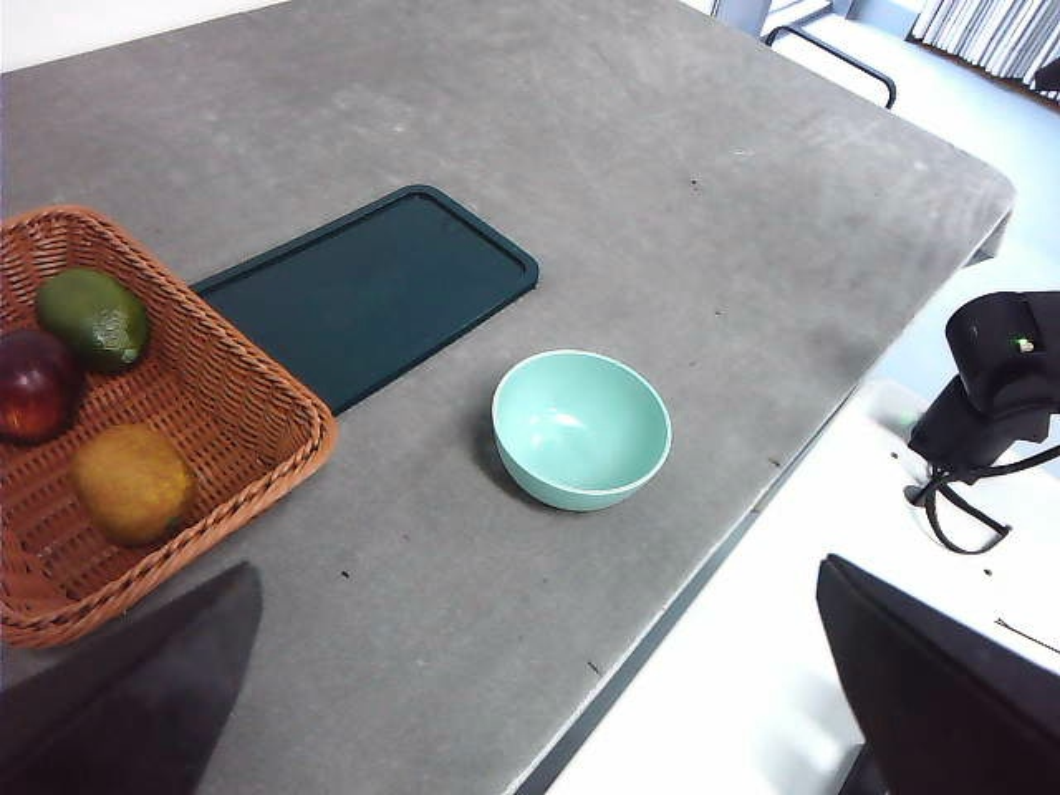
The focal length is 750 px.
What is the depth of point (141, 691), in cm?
9.2
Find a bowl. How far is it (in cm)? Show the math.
Pixel: (580, 428)
Endpoints: (581, 351), (581, 512)
Apparent span = 512 - 351 = 161 px
Actual span ~ 11.5 cm
Depth = focal length * actual span / apparent span = 750 * 11.5 / 161 = 53.6 cm
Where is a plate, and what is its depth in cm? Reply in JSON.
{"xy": [373, 290], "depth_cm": 60.7}
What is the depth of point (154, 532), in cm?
41.7
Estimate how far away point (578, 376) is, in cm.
53.4
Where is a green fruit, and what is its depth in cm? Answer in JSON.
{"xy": [93, 320], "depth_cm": 47.0}
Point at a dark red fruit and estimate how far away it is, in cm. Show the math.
Pixel: (33, 386)
Endpoints: (42, 332), (42, 441)
Apparent span = 441 - 332 = 109 px
Actual span ~ 6.5 cm
Depth = focal length * actual span / apparent span = 750 * 6.5 / 109 = 44.7 cm
